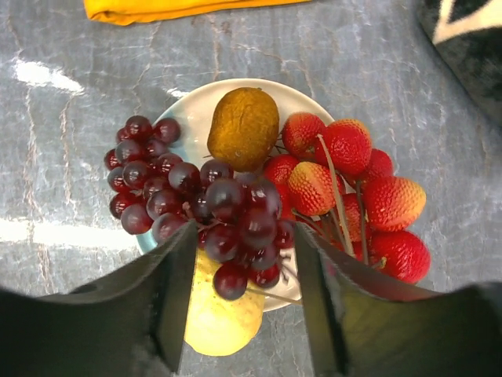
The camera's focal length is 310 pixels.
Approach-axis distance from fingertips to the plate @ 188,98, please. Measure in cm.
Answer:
14.3 cm.
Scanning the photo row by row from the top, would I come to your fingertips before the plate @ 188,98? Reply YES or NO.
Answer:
NO.
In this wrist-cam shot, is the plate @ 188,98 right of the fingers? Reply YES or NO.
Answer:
NO.
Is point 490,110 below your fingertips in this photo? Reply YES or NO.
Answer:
NO.
